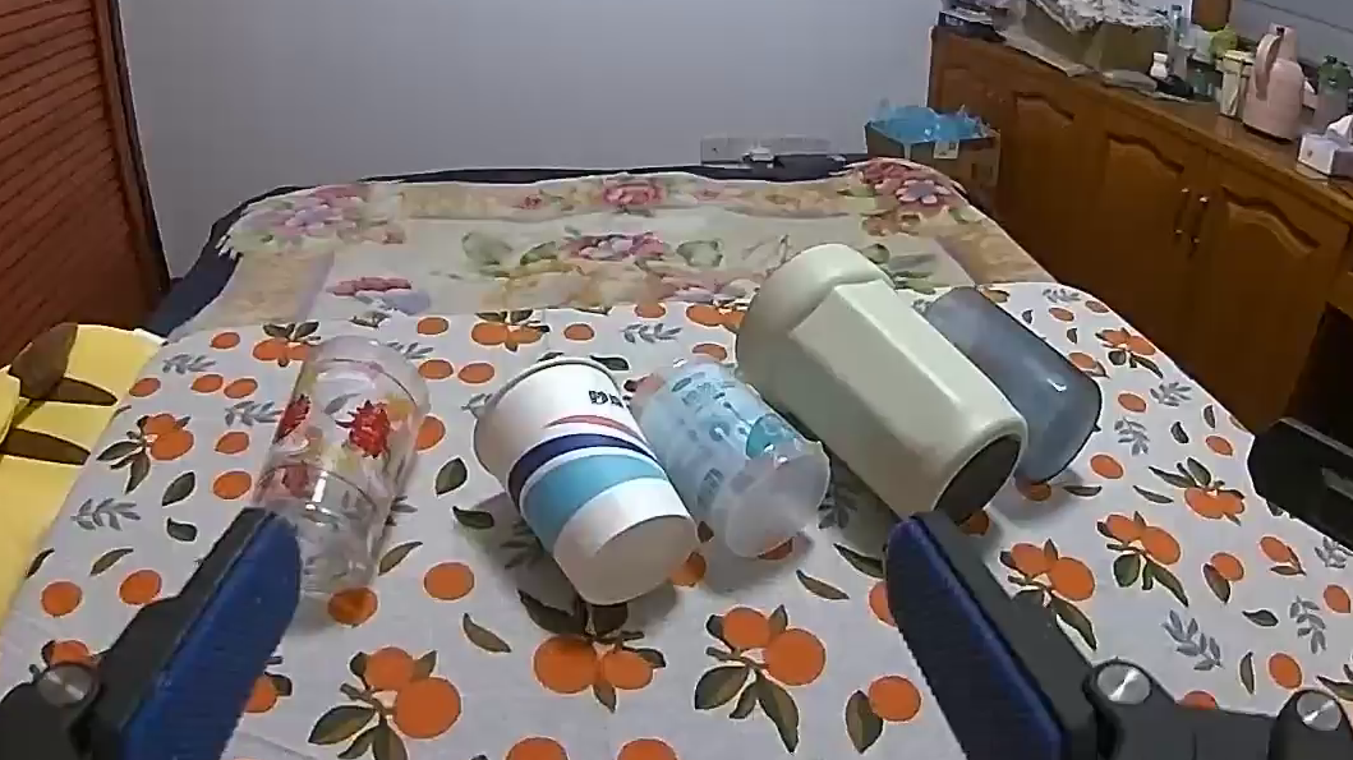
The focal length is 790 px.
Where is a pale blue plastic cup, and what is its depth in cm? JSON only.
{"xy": [735, 457], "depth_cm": 30.1}
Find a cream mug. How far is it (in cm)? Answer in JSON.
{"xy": [874, 391], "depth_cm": 31.8}
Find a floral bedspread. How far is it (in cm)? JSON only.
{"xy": [602, 231], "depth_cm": 130.0}
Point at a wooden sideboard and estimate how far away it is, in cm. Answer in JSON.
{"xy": [1214, 206], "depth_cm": 120.7}
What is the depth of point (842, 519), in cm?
33.4
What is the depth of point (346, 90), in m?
2.096
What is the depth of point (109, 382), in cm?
56.4
